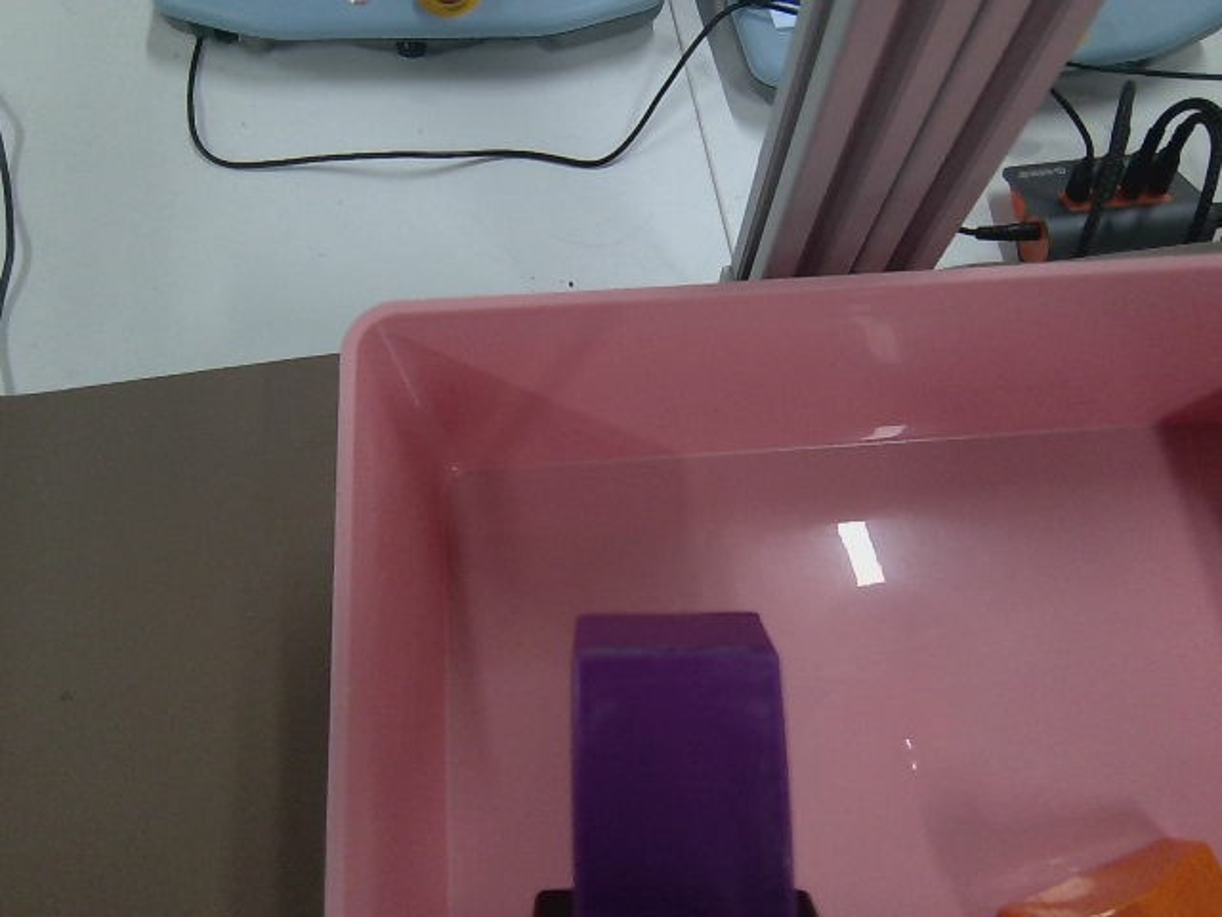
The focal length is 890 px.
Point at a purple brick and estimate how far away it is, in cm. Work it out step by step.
Location: (680, 774)
Opposite edges: (575, 767), (785, 764)
Size in pixels = sqrt((785 - 575)**2 + (767 - 764)**2) = 210 px
Real size ~ 3.1 cm
Distance = focal length * real size / size in pixels = 890 * 3.1 / 210 = 13.1 cm
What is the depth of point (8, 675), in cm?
29.8
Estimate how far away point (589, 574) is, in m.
0.310
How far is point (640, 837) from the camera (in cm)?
12.9
